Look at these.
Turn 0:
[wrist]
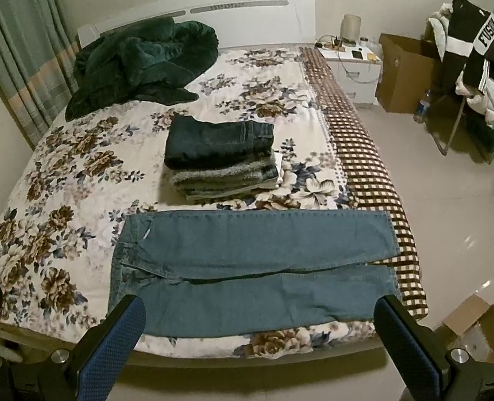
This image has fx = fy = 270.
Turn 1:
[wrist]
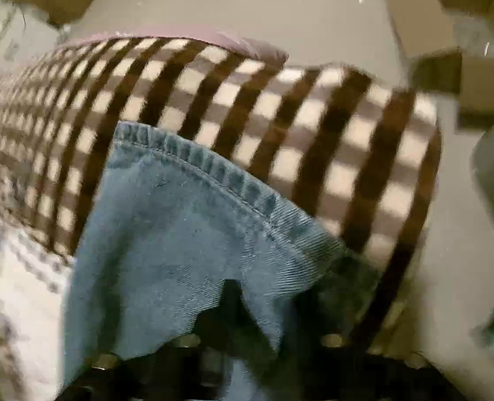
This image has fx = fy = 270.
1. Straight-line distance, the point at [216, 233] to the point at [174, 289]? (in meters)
0.03
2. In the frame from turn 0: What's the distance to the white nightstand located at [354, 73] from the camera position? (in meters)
1.71
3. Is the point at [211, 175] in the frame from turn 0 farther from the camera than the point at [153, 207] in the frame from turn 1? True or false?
True
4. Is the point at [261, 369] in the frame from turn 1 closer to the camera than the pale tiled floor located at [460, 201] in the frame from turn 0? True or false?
True
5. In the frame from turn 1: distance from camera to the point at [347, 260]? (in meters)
0.09
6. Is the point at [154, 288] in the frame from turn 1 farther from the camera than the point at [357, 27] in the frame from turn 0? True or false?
False
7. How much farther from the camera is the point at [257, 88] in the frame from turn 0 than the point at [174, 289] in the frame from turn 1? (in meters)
1.22
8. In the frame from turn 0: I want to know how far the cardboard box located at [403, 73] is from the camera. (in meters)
1.63
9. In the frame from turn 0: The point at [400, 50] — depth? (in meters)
1.53
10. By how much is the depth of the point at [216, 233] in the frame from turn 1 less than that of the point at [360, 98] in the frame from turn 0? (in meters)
1.78
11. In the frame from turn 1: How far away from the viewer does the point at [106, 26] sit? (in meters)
0.68
